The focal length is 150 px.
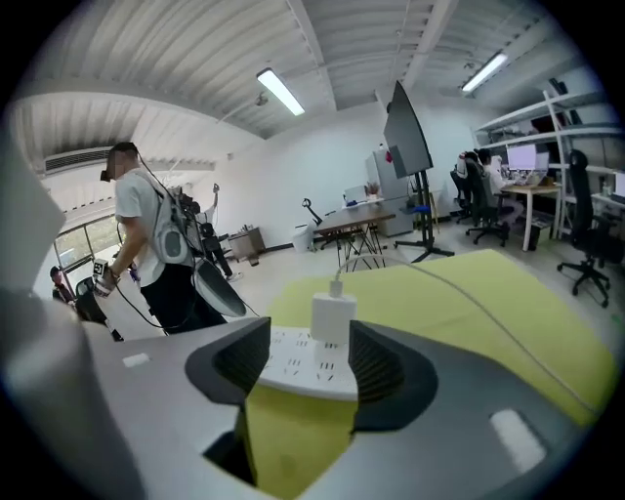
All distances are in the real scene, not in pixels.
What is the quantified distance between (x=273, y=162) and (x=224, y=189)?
5.512 feet

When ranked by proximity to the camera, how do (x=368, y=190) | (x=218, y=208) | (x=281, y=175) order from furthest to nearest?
(x=218, y=208) → (x=281, y=175) → (x=368, y=190)

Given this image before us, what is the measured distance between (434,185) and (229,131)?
4.077 metres

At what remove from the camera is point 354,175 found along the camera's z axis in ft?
8.796

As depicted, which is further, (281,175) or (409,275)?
(281,175)

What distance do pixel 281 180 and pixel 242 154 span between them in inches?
51.84

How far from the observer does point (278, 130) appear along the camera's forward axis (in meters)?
2.724

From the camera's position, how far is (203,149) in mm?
2447

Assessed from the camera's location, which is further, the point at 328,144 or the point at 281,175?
the point at 281,175

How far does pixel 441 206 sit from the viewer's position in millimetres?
2255

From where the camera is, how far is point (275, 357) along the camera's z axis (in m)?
0.167

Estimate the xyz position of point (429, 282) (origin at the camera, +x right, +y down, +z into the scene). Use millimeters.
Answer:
(239, 70, 251)

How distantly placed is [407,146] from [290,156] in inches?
99.18

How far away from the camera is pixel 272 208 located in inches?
132.89

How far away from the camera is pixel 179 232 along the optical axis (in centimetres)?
56.2

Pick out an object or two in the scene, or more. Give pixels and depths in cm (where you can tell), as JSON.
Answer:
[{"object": "thin white cable", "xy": [469, 293]}, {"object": "charger", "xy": [333, 315], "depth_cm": 16.4}]

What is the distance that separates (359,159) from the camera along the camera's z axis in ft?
8.390

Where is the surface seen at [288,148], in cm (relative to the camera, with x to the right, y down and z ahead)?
(-51.3, -216.4, 282.4)
